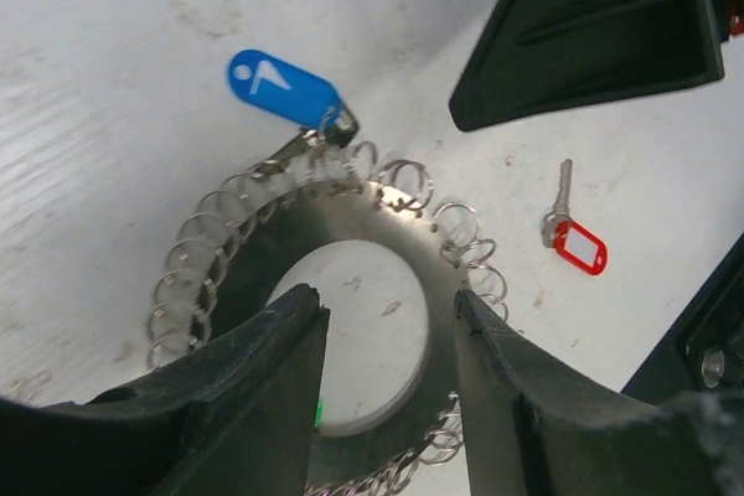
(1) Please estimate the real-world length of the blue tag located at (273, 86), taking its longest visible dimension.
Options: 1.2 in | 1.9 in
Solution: 1.9 in
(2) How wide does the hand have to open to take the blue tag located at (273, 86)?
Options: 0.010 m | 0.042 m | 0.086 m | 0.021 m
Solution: 0.021 m
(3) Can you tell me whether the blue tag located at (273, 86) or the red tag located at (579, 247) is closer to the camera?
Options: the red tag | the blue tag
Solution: the blue tag
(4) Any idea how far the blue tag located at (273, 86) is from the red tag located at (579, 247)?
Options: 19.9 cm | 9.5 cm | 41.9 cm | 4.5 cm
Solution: 19.9 cm
